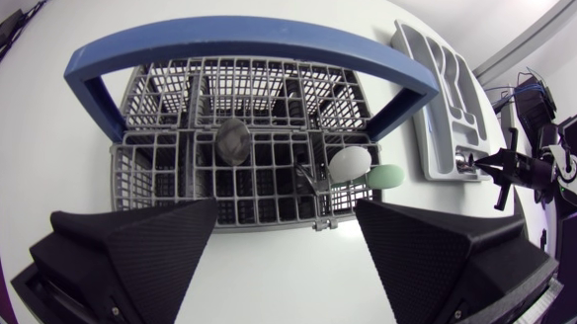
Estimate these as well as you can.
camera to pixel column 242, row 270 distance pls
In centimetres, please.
24.6 cm.
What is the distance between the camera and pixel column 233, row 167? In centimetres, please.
15.4 cm.
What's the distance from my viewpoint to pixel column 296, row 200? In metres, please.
0.162 m.
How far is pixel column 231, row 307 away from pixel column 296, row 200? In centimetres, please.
18.3 cm.
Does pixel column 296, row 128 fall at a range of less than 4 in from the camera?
No.
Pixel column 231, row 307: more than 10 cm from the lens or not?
Yes.
